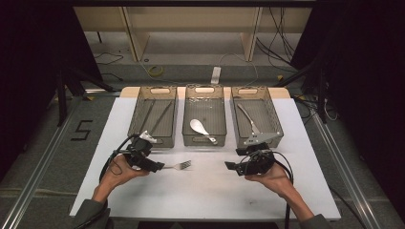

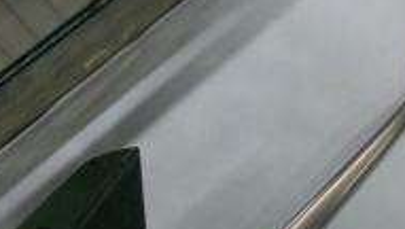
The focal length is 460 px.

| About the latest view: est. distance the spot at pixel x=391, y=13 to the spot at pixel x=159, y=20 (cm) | 8 |
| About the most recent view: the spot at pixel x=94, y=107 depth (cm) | 15 |
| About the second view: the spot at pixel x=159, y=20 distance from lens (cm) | 16 |
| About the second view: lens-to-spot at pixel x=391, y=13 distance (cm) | 15 |
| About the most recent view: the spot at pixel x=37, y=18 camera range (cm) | 16 |
